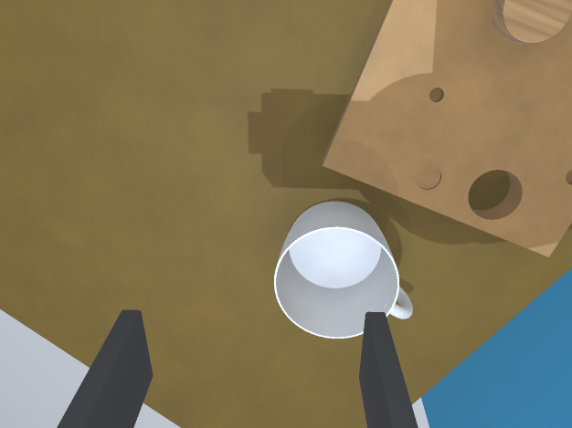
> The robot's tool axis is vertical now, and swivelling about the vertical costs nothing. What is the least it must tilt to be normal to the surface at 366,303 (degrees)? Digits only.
87
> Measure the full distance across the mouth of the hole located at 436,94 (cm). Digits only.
1.1
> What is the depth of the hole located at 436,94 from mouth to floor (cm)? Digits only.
1.0
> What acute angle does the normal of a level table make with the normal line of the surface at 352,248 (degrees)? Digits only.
0
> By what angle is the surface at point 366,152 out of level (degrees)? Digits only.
0
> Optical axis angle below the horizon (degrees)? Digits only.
70
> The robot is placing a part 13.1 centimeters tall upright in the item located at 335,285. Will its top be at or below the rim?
no
